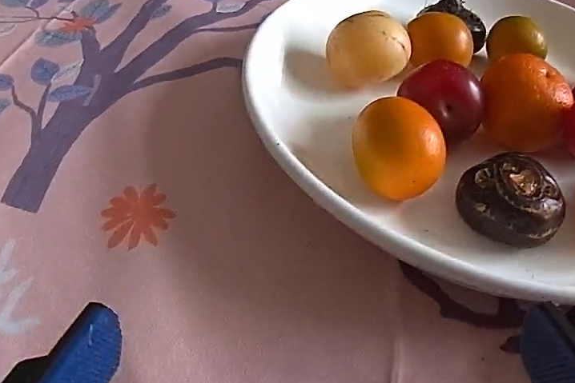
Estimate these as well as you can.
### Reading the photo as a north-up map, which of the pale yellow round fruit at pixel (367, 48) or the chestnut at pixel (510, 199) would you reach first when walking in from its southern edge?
the chestnut

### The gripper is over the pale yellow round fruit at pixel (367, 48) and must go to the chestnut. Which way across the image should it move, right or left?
right

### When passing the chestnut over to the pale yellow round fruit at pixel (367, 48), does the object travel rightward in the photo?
no

